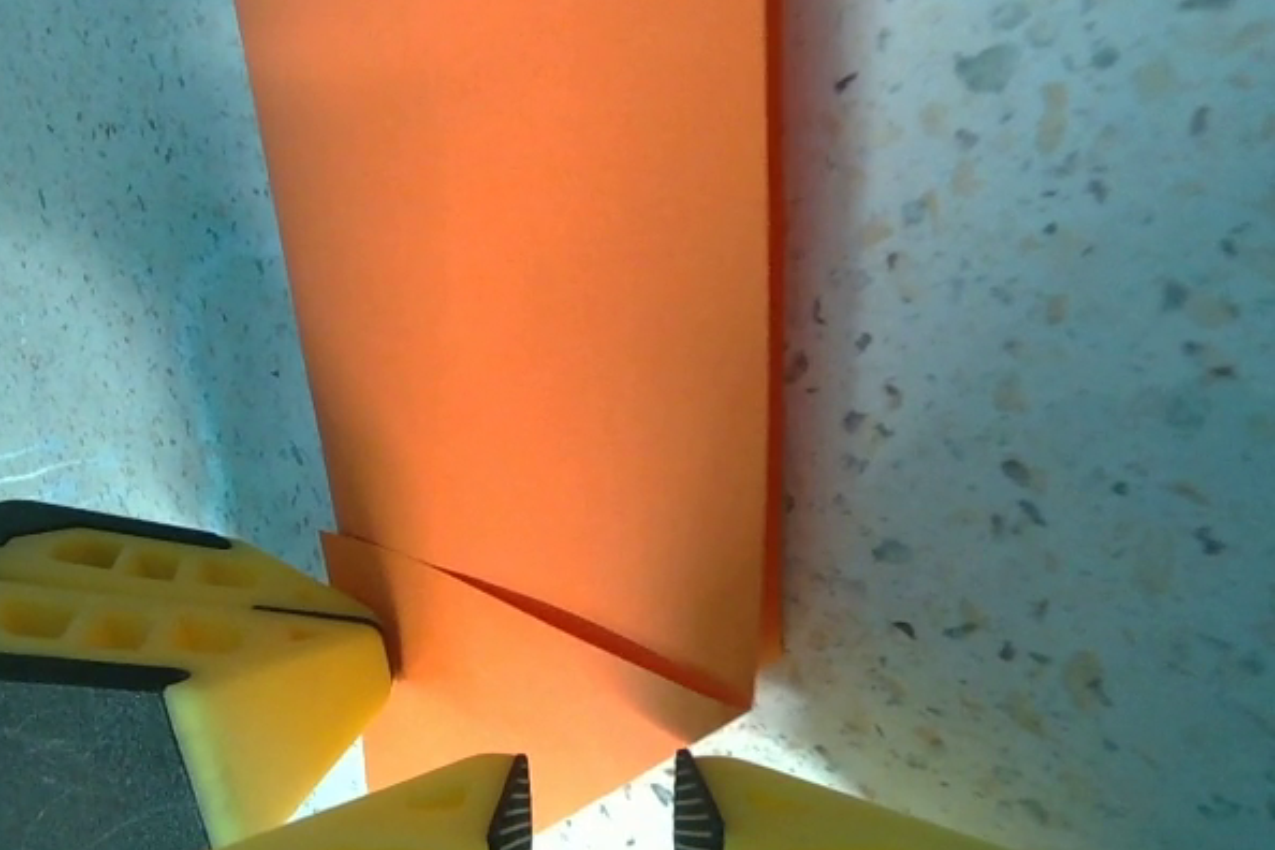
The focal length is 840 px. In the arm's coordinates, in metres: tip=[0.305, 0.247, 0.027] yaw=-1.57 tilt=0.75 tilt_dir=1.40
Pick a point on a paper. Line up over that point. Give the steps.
Paper: pixel (526, 305)
Going straight down, the gripper lands at: (692, 727)
Gap right in the image ≈ -0.027 m
Gap up in the image ≈ 0.049 m
Image right, in the arm's axes = (cos(yaw), sin(yaw)) = (cos(-1.57), sin(-1.57)) = (0.001, -1.000)
Image up, in the arm's axes = (-sin(yaw), cos(yaw)) = (1.000, 0.001)
Move = gap right × image right + gap up × image up = -0.027 × (0.001, -1.000) + 0.049 × (1.000, 0.001) = (0.049, 0.027) m
Goal = tip + move = (0.305, 0.247) + (0.049, 0.027) = (0.354, 0.274) m
Length of the move = √(0.049² + 0.027²) = 0.056 m
Lined up already (within 0.02 m)? 0.056 ≥ 0.02, so no
